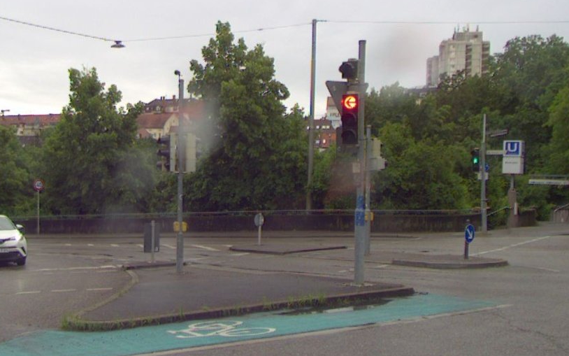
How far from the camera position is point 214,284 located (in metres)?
11.4

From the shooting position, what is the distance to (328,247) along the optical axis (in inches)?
787

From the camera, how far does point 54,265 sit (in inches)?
674

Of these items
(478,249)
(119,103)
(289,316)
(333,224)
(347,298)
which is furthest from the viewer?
(119,103)

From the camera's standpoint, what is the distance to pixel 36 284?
13.0 metres

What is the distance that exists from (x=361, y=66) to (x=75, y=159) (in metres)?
29.1

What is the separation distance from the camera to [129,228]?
116 feet

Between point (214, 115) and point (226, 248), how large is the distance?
1299 centimetres

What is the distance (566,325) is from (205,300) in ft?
14.4

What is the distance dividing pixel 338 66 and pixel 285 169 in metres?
21.8

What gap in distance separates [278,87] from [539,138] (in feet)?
175

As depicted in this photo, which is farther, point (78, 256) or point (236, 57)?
point (236, 57)

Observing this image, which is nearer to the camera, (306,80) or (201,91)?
(306,80)

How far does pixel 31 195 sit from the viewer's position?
40.3 metres

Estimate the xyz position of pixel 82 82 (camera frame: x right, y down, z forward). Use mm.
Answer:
(-11924, -5457, 39367)

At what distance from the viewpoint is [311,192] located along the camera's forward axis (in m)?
32.7

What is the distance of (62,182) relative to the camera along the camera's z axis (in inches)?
1571

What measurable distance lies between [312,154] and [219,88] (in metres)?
5.36

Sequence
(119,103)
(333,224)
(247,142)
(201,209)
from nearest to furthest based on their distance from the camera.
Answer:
(333,224)
(247,142)
(201,209)
(119,103)

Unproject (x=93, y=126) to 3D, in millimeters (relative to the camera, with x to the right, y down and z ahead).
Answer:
(-11356, -2947, 39809)

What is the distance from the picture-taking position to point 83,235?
31.4 metres

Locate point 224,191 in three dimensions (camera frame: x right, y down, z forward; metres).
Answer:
(-3.16, 0.70, 35.34)

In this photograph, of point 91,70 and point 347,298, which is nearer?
point 347,298
